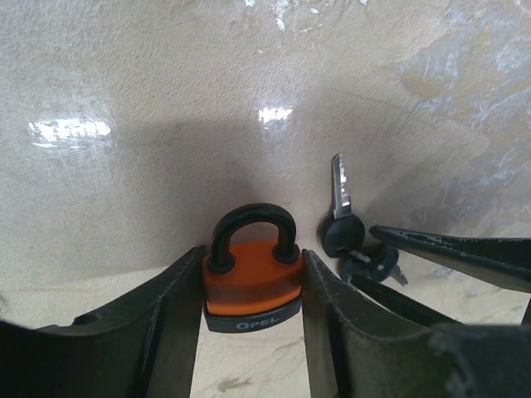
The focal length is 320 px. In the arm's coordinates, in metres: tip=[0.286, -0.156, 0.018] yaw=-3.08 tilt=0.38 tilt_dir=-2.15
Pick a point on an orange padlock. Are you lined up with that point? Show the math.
Orange padlock: at (251, 279)
Where the gripper would land: (252, 254)
Gap right in the image ≈ -0.005 m
Gap up in the image ≈ 0.009 m (as if seen from straight overhead; perspective puts the point's pixel below the landing spot)
Image right, in the arm's axes = (cos(yaw), sin(yaw)) = (cos(-3.08), sin(-3.08)) = (-0.998, -0.062)
Image up, in the arm's axes = (-sin(yaw), cos(yaw)) = (0.062, -0.998)
Move = gap right × image right + gap up × image up = -0.005 × (-0.998, -0.062) + 0.009 × (0.062, -0.998) = (0.006, -0.009) m
Target = tip + move = (0.286, -0.156) + (0.006, -0.009) = (0.292, -0.165) m
Length of the move = √(0.006² + (-0.009)²) = 0.011 m
Lined up (within 0.02 m)? 0.011 < 0.02, so yes
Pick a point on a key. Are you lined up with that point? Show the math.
Key: at (343, 228)
Where the gripper would land: (252, 254)
Gap right in the image ≈ 0.046 m
Gap up in the image ≈ 0.004 m
Image right, in the arm's axes = (cos(yaw), sin(yaw)) = (cos(-3.08), sin(-3.08)) = (-0.998, -0.062)
Image up, in the arm's axes = (-sin(yaw), cos(yaw)) = (0.062, -0.998)
Move = gap right × image right + gap up × image up = 0.046 × (-0.998, -0.062) + 0.004 × (0.062, -0.998) = (-0.046, -0.007) m
Target = tip + move = (0.286, -0.156) + (-0.046, -0.007) = (0.240, -0.163) m
Length of the move = √((-0.046)² + (-0.007)²) = 0.047 m
Lined up (within 0.02 m)? 0.047 ≥ 0.02, so no
